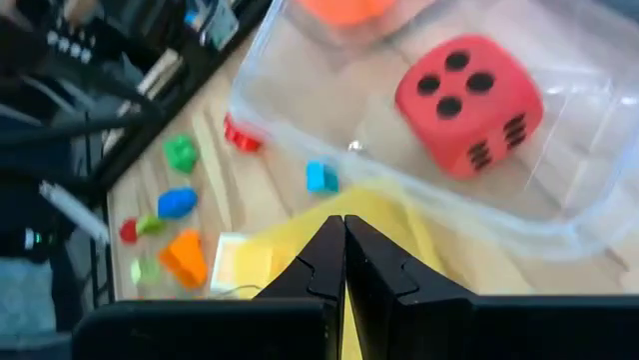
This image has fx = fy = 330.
Q: For grasp planning: is the width of the orange block at [181, 256] less than 10 centimeters?
A: yes
Q: Is the green die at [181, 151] small enough across to fit between gripper fingers set to 2 centimeters?
A: no
Q: Toward the orange block at [181, 256], does the green die need to move up or down in the image?
A: down
